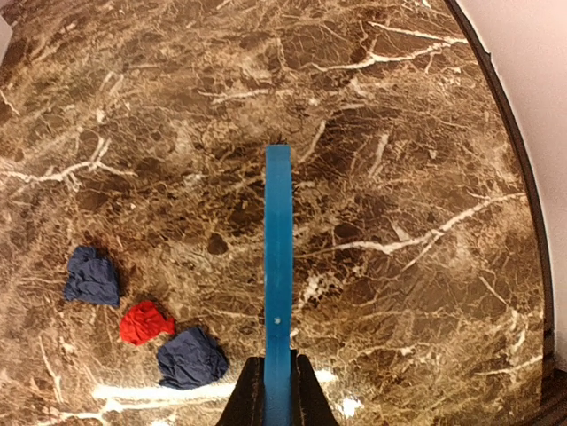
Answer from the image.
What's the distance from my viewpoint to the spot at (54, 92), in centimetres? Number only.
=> 25.3
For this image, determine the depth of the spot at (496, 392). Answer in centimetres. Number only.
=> 19.8
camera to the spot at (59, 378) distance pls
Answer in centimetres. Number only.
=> 21.0
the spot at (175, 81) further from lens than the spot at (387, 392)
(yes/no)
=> Yes
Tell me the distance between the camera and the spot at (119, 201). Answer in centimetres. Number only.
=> 23.3
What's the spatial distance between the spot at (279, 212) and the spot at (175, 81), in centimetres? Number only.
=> 22.3
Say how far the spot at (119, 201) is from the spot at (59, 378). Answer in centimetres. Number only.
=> 18.5
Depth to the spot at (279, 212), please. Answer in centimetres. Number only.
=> 8.3
